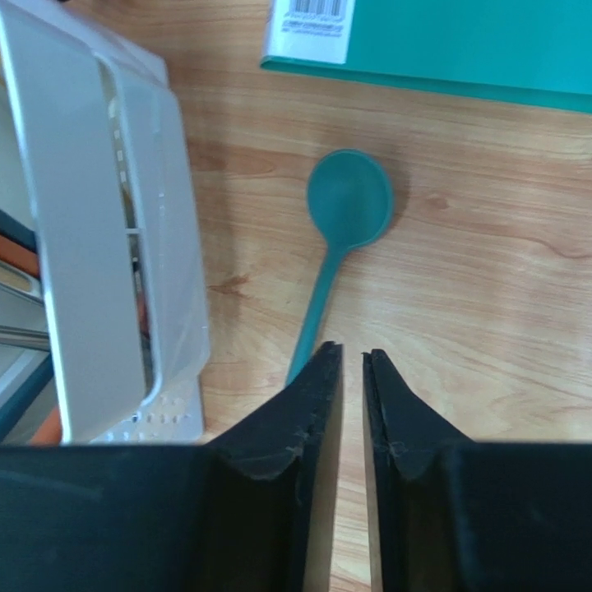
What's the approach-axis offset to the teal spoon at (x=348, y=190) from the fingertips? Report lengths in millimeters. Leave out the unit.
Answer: 105
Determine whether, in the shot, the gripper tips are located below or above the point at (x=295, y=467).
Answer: above
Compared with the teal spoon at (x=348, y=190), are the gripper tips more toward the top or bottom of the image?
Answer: bottom
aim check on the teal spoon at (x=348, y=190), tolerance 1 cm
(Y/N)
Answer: N
